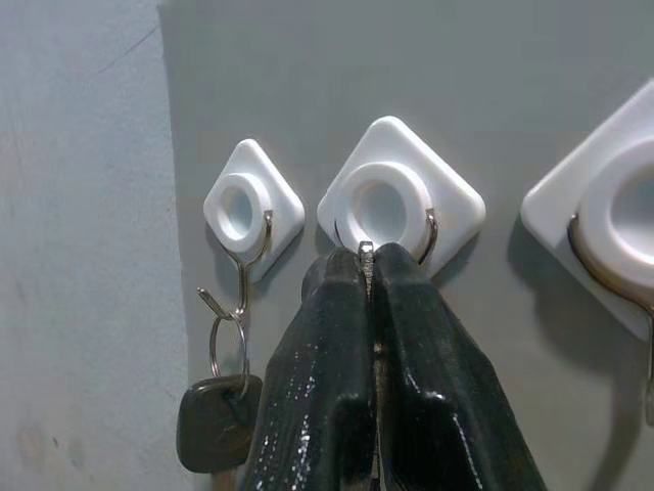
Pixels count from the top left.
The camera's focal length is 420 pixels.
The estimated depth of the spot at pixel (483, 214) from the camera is 0.097 meters.
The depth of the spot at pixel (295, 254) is 0.138 meters.
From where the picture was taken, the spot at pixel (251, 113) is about 0.146 meters away.
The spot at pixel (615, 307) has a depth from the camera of 0.084 meters.
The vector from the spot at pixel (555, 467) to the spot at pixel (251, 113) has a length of 0.135 meters.
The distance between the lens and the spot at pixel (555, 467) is 0.094 meters.
